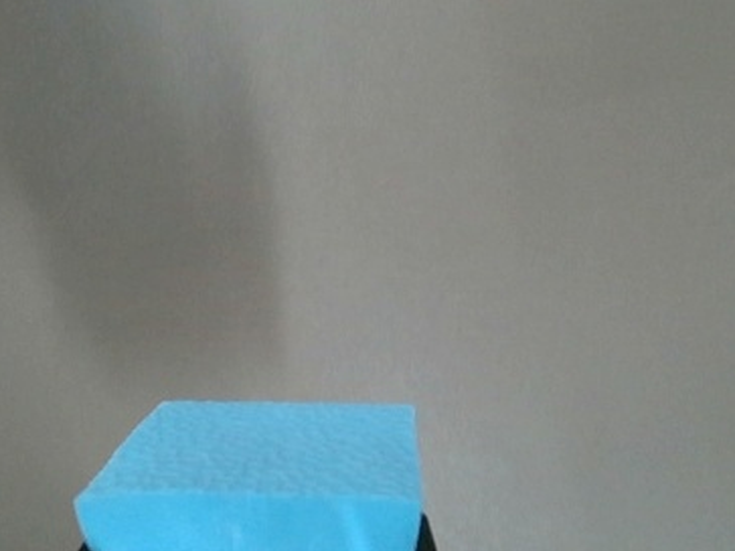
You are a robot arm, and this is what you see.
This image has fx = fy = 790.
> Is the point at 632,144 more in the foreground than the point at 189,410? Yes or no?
No.
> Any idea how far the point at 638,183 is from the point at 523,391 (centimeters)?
9.1
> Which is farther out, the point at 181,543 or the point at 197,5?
point at 197,5
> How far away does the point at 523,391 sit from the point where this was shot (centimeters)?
30.8
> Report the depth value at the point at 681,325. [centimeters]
31.5
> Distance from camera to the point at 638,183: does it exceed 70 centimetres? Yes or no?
No.
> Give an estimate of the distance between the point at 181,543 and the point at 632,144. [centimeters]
23.8
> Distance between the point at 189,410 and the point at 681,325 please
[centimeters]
21.9
